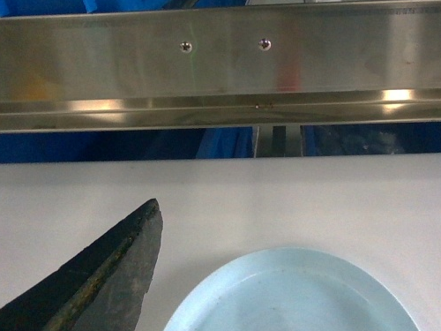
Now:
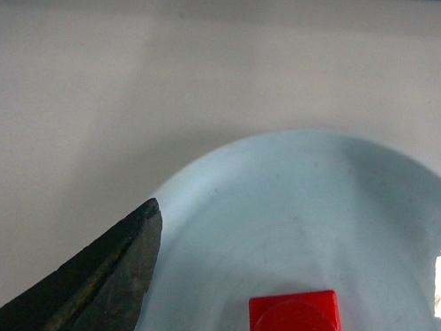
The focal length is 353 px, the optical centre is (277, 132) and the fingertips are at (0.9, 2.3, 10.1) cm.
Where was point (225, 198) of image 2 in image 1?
[226, 302]
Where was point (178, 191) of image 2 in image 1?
[194, 302]
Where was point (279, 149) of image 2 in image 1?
[258, 263]
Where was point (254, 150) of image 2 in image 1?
[242, 266]
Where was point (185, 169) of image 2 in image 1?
[199, 285]
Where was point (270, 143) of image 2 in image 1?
[252, 260]
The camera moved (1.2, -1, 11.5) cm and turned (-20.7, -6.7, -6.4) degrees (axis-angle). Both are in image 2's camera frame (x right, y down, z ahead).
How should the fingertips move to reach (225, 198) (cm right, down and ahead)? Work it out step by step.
Match in image 1: (226, 302)
Lens distortion: small, but the point shifts too little to triangulate reliably
Estimated depth ≈ 17.8 cm
Right of the camera = (x − centre x) × depth ÷ focal length = (225 − 277) × 17.8 ÷ 353 = -2.6 cm
Down from the camera = (y − centre y) × depth ÷ focal length = (198 − 132) × 17.8 ÷ 353 = 3.3 cm
Offset = (right, down, depth) − fingertips = (-2.6, 3.3, 17.8) − (0.9, 2.3, 10.1) = (-3.5, 1.0, 7.7) cm
Is that point where the fingertips would close? no
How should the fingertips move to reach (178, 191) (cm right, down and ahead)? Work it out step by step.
Match in image 1: (194, 302)
Lens distortion: small
Corrected for the turn = (194, 302) rotated by (20.7, 6.7, 6.4) degrees = (233, 155)
Disparity in x = 233 − 178 = 55 px
Pixels from centre = 233 − 277 = -44 px
Depth = (focal length × move right − pixels from centre × move ahead) ÷ disparity = (353 × 1.2 − (-44) × 11.5) ÷ 55 = (423.6 − (-506)) ÷ 55 = 929.6 ÷ 55 = 16.9 cm
Right of the camera = (x − centre x) × depth ÷ focal length = (178 − 277) × 16.9 ÷ 353 = -4.7 cm
Down from the camera = (y − centre y) × depth ÷ focal length = (191 − 132) × 16.9 ÷ 353 = 2.8 cm
Offset = (right, down, depth) − fingertips = (-4.7, 2.8, 16.9) − (0.9, 2.3, 10.1) = (-5.6, 0.5, 6.8) cm
Is that point where the fingertips would close? no
